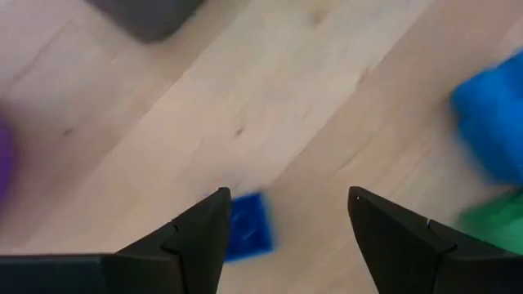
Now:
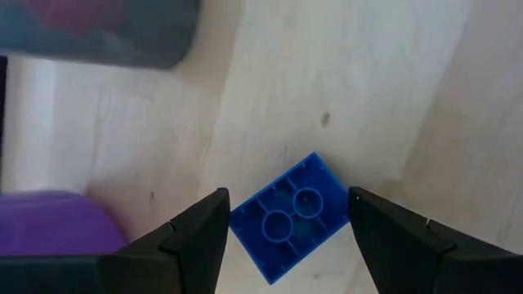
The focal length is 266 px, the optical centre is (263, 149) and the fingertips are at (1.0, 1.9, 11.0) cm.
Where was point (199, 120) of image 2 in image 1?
[146, 92]
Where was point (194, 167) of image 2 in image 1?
[121, 125]
